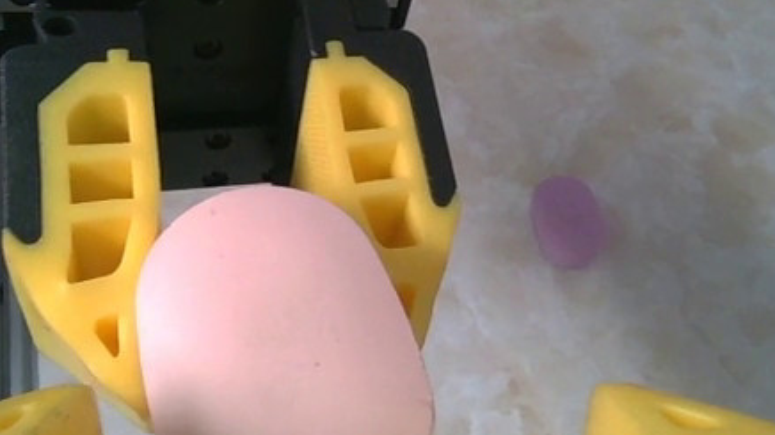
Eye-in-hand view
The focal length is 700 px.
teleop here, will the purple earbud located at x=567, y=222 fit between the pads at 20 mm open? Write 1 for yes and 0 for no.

0

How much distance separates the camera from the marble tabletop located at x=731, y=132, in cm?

49.5 cm

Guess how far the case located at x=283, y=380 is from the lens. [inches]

3.9 in

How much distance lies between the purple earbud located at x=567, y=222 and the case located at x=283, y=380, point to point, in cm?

36.9 cm

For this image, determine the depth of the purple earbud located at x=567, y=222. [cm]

43.6 cm

